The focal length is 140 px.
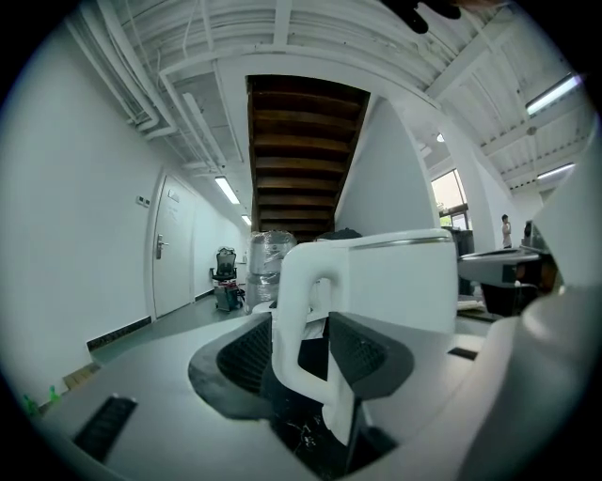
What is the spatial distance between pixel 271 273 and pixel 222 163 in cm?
210.8

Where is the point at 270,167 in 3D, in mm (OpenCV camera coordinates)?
(-386, -939, 1651)

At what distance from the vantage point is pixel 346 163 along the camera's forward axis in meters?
1.716

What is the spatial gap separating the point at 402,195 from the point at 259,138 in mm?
1629

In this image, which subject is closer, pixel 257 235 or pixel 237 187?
pixel 257 235

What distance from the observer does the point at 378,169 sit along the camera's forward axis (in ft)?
4.446

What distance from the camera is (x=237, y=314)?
2.100 metres

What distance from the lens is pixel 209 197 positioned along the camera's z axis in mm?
3017

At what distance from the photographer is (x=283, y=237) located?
1476 millimetres

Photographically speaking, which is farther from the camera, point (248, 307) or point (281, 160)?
point (281, 160)

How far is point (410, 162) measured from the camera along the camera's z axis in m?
0.934

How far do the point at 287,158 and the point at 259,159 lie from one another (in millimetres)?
361

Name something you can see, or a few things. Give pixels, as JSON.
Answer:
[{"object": "white loop handle", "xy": [296, 318]}]

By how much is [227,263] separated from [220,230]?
997mm

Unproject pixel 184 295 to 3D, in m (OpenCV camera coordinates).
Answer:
(-2.120, 0.983, 2.072)

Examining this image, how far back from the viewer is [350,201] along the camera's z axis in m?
2.037

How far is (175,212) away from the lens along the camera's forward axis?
185.6 cm
